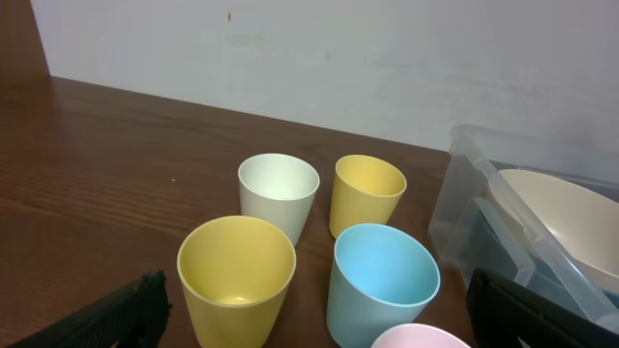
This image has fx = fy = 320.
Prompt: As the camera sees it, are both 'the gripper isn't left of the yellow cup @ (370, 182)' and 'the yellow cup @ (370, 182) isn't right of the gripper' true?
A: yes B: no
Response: B

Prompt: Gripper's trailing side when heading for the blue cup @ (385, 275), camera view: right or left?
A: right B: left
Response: B

